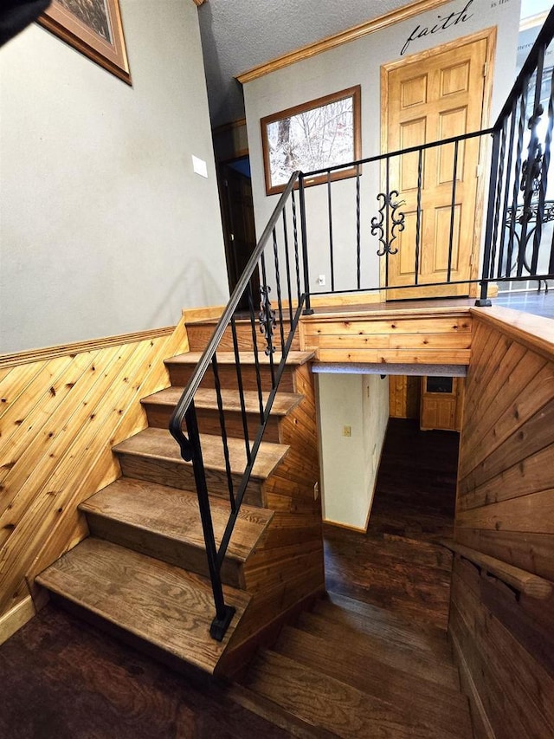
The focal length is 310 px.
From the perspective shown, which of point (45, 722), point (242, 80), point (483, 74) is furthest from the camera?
point (242, 80)

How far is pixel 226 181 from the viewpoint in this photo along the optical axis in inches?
163

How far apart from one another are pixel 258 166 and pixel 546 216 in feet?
9.21

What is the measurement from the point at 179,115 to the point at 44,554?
2805mm

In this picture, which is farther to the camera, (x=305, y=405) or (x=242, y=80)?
(x=242, y=80)

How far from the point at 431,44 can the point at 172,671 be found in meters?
4.55

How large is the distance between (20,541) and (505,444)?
1883 mm

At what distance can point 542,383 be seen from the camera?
2.40 ft

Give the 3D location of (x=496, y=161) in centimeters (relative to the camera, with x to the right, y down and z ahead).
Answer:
(105, -100, 147)

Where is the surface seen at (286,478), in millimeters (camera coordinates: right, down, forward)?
(47, 565, 1581)

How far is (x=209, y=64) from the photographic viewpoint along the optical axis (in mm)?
3045

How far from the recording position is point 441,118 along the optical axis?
109 inches

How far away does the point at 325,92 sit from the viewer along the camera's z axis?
9.91ft

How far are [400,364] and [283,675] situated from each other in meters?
1.54

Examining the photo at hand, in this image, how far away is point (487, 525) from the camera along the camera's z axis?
3.53ft

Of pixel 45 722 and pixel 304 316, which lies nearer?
pixel 45 722

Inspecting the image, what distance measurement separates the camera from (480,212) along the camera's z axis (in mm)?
2809

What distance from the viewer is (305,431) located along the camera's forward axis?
1867 millimetres

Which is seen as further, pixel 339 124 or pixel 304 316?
pixel 339 124

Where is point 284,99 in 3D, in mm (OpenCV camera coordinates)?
(77, -2811, 3176)

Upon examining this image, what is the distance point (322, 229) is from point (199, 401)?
8.18ft

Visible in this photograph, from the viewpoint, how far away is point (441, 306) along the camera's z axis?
1.88 meters

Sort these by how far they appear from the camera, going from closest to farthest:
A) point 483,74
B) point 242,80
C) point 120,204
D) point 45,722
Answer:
point 45,722 < point 120,204 < point 483,74 < point 242,80
